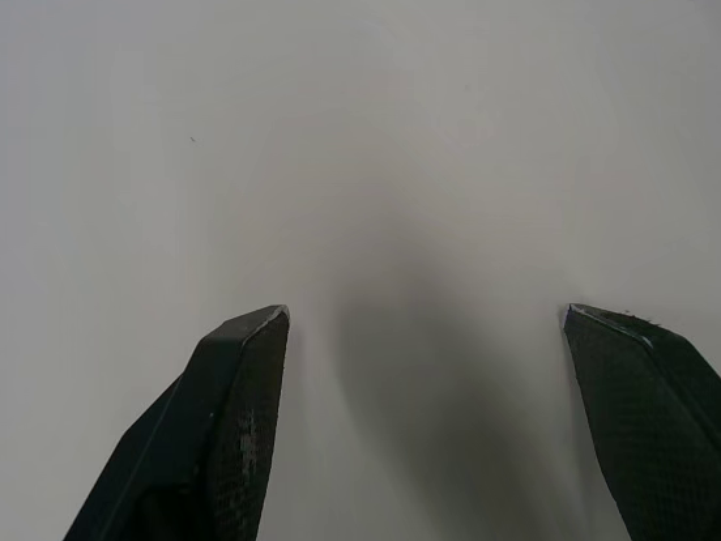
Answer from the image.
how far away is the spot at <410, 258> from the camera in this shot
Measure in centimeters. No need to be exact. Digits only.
11
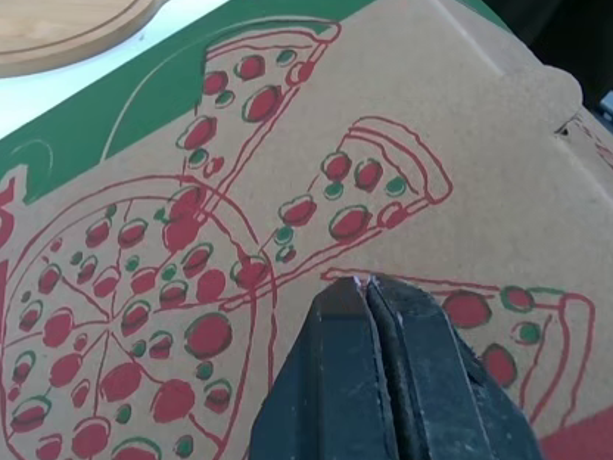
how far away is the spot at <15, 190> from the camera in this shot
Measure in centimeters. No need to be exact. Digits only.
19
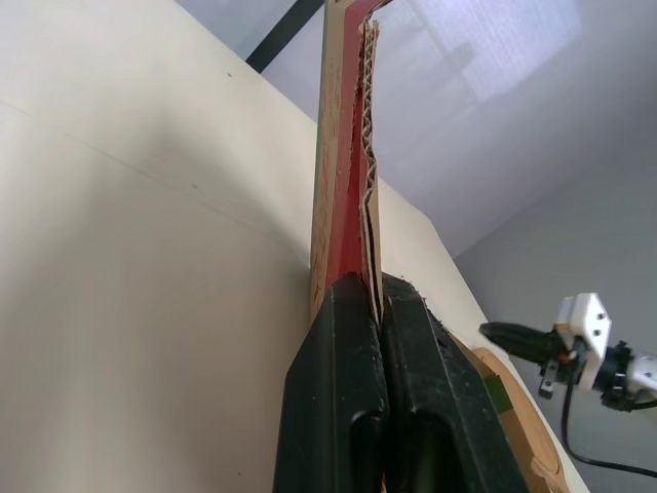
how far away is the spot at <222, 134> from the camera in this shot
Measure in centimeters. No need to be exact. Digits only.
39
